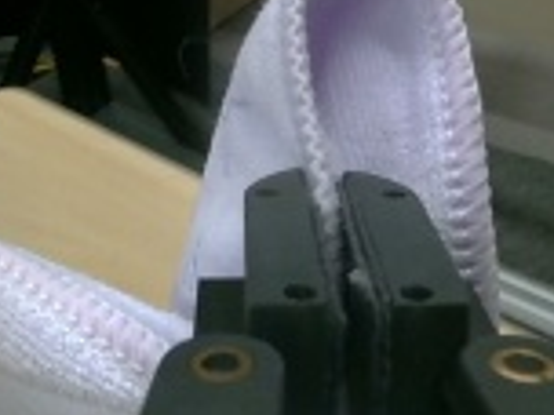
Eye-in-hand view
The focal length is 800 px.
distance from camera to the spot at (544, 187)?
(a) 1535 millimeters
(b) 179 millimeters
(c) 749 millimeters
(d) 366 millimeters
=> (a) 1535 millimeters
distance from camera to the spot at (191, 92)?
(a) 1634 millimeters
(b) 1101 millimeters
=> (a) 1634 millimeters
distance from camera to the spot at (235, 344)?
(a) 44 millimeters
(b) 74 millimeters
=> (b) 74 millimeters
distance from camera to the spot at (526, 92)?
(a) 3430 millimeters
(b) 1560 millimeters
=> (b) 1560 millimeters
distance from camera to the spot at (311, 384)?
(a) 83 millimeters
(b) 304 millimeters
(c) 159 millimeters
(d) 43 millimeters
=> (a) 83 millimeters
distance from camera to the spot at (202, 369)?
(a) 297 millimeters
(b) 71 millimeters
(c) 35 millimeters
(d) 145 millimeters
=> (b) 71 millimeters
